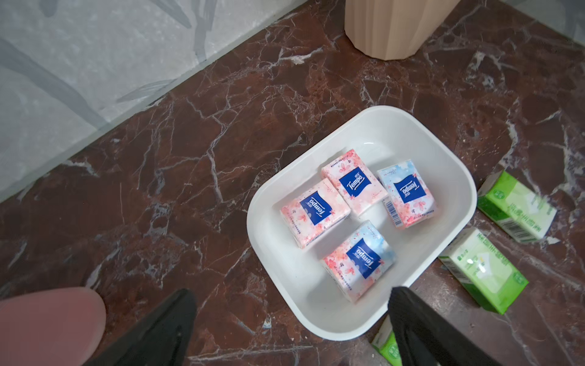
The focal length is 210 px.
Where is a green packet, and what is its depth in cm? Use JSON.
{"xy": [486, 273], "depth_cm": 23.3}
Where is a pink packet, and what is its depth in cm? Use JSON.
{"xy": [320, 207], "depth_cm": 25.4}
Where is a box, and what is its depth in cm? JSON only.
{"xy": [409, 202], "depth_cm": 25.6}
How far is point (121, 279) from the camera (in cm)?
25.4
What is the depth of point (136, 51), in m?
0.318
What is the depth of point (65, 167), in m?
0.305
